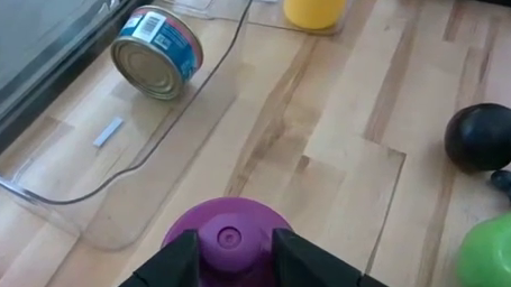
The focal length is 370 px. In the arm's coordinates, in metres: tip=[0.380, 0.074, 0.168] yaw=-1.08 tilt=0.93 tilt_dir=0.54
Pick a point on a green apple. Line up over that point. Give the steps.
Green apple: pixel (509, 255)
Where the gripper would land: (237, 241)
Gap right in the image ≈ 0.172 m
Gap up in the image ≈ 0.038 m, after correcting for the viewing angle (in raw pixels, the point is below the landing spot)
Image right, in the arm's axes = (cos(yaw), sin(yaw)) = (cos(-1.08), sin(-1.08)) = (0.471, -0.882)
Image up, in the arm's axes = (-sin(yaw), cos(yaw)) = (0.882, 0.471)
Move = gap right * image right + gap up * image up = 0.172 * (0.471, -0.882) + 0.038 * (0.882, 0.471) = (0.115, -0.134) m
Goal = tip + move = (0.380, 0.074) + (0.115, -0.134) = (0.495, -0.060) m
Length of the move = sqrt(0.115^2 + (-0.134)^2) = 0.177 m
Lined up to begin with (within 0.02 m)? 0.177 >= 0.02, so no
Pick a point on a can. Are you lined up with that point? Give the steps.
Can: pixel (157, 52)
Where the gripper would land: (237, 241)
Gap right in the image ≈ -0.059 m
Gap up in the image ≈ 0.230 m
Image right, in the arm's axes = (cos(yaw), sin(yaw)) = (cos(-1.08), sin(-1.08)) = (0.471, -0.882)
Image up, in the arm's axes = (-sin(yaw), cos(yaw)) = (0.882, 0.471)
Move = gap right * image right + gap up * image up = -0.059 * (0.471, -0.882) + 0.230 * (0.882, 0.471) = (0.175, 0.160) m
Goal = tip + move = (0.380, 0.074) + (0.175, 0.160) = (0.555, 0.234) m
Length of the move = sqrt(0.175^2 + 0.160^2) = 0.237 m
Lined up (within 0.02 m)? 0.237 >= 0.02, so no
